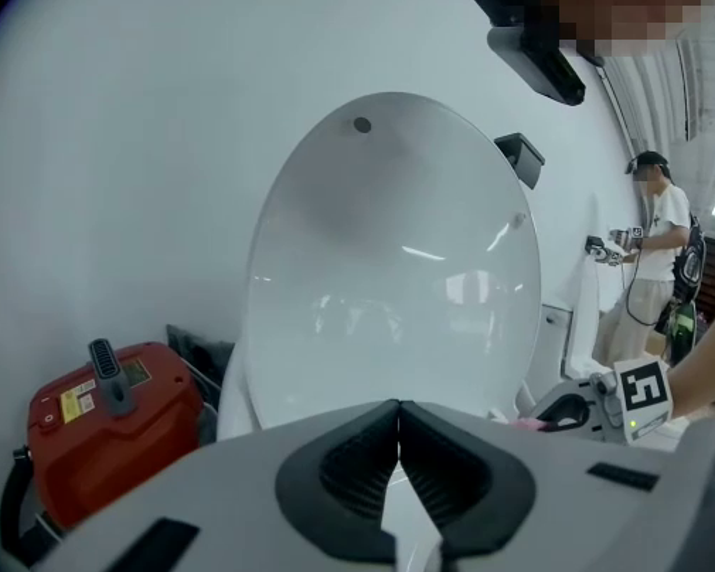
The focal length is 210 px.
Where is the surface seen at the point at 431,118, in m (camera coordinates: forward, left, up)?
(0.186, -0.071, 0.180)

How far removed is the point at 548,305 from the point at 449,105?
0.684m

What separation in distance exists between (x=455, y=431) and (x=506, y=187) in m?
0.306

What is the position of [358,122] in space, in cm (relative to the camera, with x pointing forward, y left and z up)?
(15.6, 0.3, 13.6)

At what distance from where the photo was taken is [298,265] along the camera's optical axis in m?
0.145

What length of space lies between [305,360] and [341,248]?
0.086 m

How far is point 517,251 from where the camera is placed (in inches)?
9.83

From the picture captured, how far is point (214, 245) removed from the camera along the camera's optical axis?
0.430 metres

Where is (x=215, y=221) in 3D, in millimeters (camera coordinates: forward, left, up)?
(420, 302, 137)

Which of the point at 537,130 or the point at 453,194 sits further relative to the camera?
the point at 537,130

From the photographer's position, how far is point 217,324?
466 millimetres

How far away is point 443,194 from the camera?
20.5 cm

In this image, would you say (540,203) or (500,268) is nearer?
(500,268)

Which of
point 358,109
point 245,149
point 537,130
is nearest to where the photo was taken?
point 358,109

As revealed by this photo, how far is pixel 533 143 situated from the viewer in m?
0.591

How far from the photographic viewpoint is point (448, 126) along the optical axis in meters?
0.196

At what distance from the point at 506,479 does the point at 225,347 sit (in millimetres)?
458

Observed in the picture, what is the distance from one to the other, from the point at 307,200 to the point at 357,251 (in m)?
0.053

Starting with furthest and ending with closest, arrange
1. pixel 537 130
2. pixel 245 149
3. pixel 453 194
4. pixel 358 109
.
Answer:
pixel 537 130, pixel 245 149, pixel 453 194, pixel 358 109

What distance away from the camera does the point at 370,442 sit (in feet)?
0.240

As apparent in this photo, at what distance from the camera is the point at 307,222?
146 millimetres

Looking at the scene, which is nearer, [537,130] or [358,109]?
[358,109]

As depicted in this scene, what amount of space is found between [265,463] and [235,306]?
48.8cm
